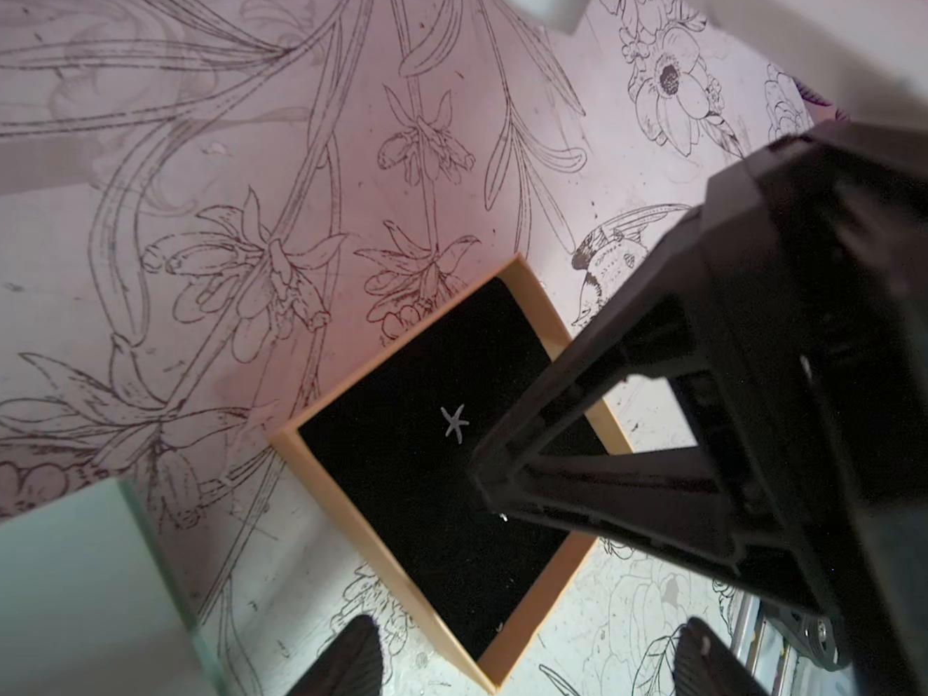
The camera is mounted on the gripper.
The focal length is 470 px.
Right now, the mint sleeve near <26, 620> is 86 mm from the gripper tips.
